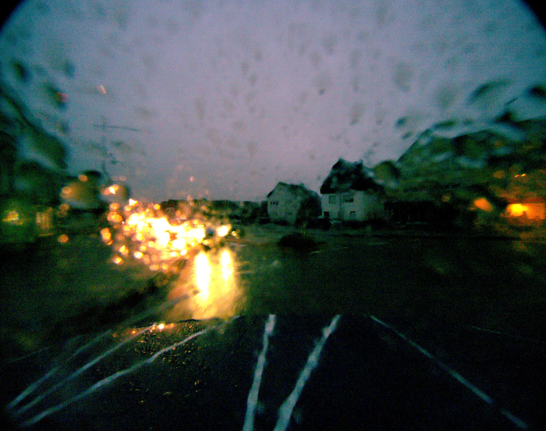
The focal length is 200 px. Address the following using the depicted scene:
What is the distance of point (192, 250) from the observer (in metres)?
10.7

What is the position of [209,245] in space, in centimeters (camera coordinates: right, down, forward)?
(-347, 167, 1070)

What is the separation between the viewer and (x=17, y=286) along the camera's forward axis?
485 centimetres

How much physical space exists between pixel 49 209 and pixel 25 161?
7.80m

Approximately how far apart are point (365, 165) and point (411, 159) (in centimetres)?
1653

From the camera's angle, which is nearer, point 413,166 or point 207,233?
point 207,233

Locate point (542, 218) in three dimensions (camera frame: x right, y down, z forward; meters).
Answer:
(25.39, 0.33, 18.45)

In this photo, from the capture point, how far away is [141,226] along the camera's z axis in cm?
4353

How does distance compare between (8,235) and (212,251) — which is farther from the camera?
(8,235)

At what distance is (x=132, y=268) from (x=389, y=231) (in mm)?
16850

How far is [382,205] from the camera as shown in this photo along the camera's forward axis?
1515 inches

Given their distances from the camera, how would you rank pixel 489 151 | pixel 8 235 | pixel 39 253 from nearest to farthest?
pixel 39 253 → pixel 8 235 → pixel 489 151

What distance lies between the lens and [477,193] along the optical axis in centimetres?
2102

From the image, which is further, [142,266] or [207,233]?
[207,233]

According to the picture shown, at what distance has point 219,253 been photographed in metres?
9.16

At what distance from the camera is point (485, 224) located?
70.4ft

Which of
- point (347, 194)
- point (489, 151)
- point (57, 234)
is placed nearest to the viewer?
point (57, 234)

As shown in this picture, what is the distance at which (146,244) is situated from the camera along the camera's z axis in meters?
12.4

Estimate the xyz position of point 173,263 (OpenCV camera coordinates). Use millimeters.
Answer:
(-3759, 1833, 7364)

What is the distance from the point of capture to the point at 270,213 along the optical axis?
165 feet

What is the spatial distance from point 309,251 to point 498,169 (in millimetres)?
26139

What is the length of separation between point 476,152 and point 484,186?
3860 mm

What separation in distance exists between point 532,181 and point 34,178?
46.6 metres
